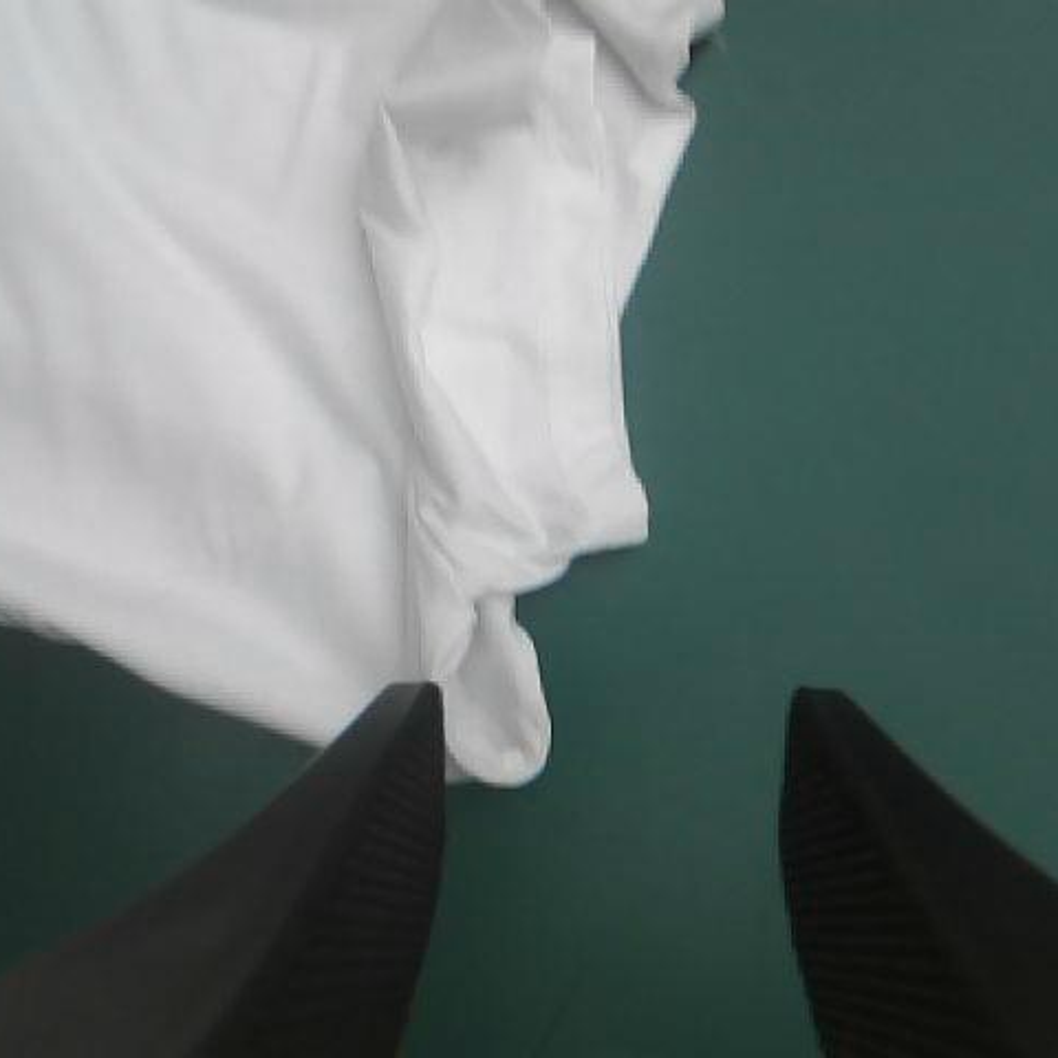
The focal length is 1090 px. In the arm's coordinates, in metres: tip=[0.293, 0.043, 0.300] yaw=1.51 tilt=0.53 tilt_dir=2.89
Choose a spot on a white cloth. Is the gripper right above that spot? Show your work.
White cloth: pixel (270, 274)
Spot straight below the gripper: (527, 691)
Offset right in the image ≈ -0.083 m
Offset up in the image ≈ 0.123 m
Image right, in the arm's axes = (cos(yaw), sin(yaw)) = (cos(1.51), sin(1.51)) = (0.061, 0.998)
Image up, in the arm's axes = (-sin(yaw), cos(yaw)) = (-0.998, 0.061)
Move = offset right · image right + offset up · image up = -0.083 · (0.061, 0.998) + 0.123 · (-0.998, 0.061) = (-0.128, -0.075) m
Target = tip + move = (0.293, 0.043) + (-0.128, -0.075) = (0.165, -0.032) m
Distance to move = √((-0.128)² + (-0.075)²) = 0.148 m
Lined up (within 0.02 m)? 0.148 ≥ 0.02, so no
